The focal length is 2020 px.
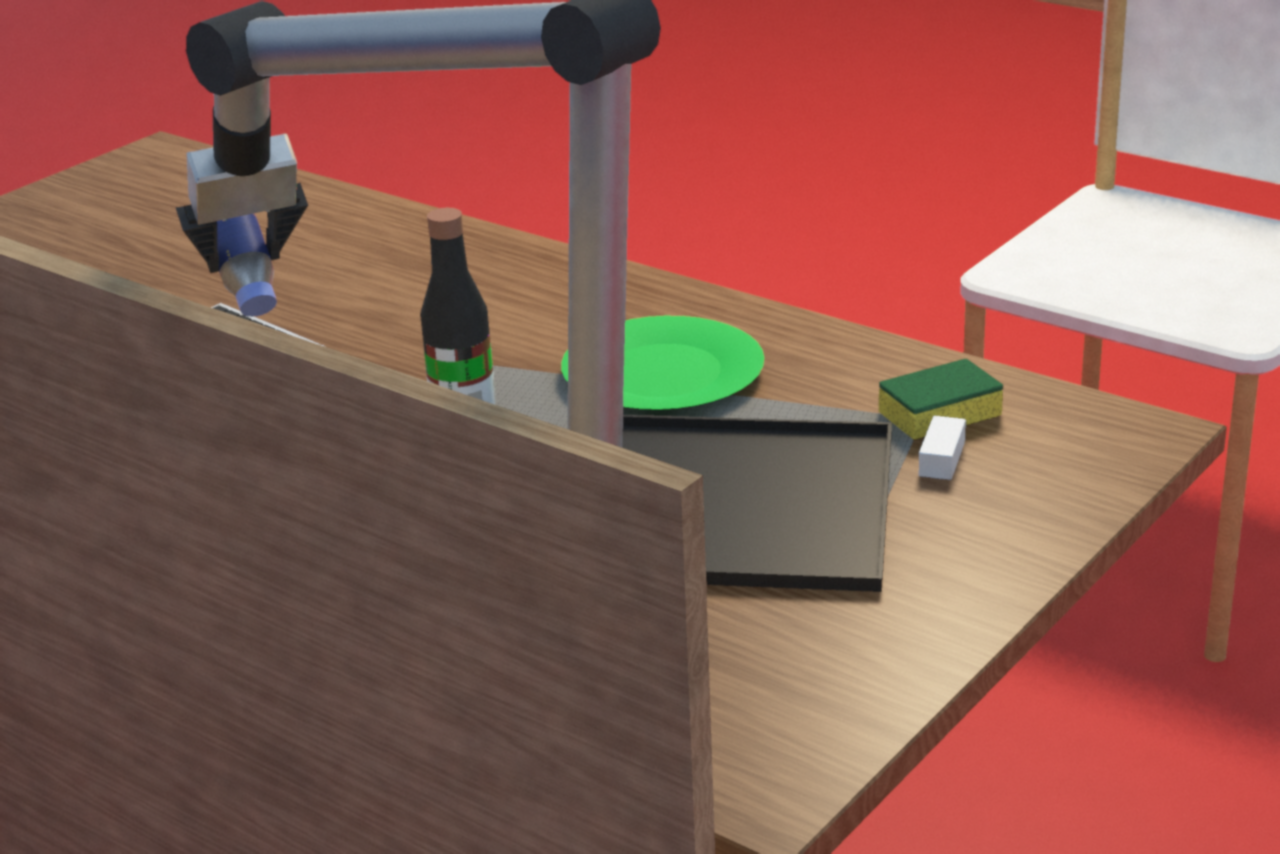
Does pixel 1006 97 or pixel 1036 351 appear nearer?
pixel 1036 351

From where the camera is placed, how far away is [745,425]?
185.9 centimetres

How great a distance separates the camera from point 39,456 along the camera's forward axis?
1.499 m

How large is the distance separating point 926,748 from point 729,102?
3.327 m

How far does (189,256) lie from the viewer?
7.455 feet

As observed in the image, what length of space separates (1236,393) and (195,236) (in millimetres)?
1440

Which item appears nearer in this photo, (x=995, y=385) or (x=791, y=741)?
(x=791, y=741)

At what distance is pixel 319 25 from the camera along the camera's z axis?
136.4 centimetres

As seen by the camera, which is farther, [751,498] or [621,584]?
[751,498]

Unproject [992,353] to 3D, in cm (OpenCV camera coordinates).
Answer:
(61.1, -12.7, 350.8)

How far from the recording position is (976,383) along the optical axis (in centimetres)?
185.7

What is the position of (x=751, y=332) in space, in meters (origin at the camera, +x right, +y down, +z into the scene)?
(0.113, -0.095, 2.044)

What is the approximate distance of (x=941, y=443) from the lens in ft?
5.844

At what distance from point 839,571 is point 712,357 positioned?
0.399 m

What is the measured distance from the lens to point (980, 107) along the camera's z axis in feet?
14.964

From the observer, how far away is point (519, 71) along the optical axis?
4.914 meters

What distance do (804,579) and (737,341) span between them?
0.426m
